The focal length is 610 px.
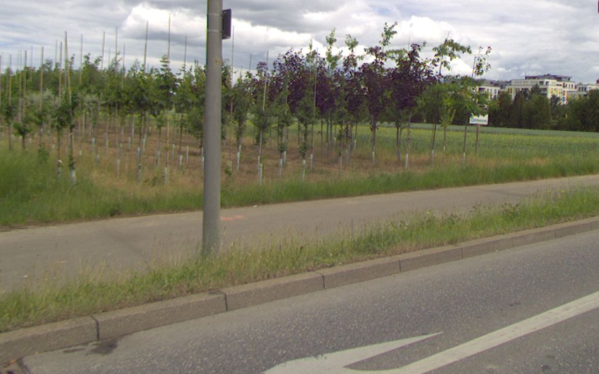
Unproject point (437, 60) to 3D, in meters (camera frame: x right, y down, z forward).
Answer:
(5.96, -5.26, 25.87)

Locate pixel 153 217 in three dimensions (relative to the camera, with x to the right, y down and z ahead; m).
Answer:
(-2.74, 0.53, 11.81)

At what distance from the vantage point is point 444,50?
26144 mm

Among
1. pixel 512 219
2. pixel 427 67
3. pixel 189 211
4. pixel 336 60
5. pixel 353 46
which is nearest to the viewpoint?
pixel 512 219

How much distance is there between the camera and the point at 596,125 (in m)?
71.3

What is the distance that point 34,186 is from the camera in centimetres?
1445

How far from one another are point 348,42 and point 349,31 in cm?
54

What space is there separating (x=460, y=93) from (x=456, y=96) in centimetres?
23

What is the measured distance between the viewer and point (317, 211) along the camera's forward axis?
12.8 meters

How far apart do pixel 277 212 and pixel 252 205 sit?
1353mm

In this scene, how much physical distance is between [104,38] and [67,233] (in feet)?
41.0

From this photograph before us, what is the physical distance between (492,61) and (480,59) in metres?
0.53

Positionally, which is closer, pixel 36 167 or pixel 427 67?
pixel 36 167

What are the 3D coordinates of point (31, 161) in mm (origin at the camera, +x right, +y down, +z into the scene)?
(-6711, -641, 15706)

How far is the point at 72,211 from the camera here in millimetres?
11552

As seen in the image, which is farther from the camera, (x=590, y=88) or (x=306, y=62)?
(x=590, y=88)

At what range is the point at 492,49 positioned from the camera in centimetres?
2402

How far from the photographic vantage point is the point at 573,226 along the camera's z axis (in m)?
8.28

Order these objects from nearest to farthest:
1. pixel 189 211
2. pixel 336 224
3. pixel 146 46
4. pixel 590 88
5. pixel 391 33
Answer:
1. pixel 336 224
2. pixel 189 211
3. pixel 146 46
4. pixel 391 33
5. pixel 590 88

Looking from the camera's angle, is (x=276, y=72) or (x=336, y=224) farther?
(x=276, y=72)

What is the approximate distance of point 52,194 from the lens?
14350 mm

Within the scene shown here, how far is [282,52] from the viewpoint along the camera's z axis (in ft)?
96.5

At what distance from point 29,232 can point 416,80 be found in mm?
17091
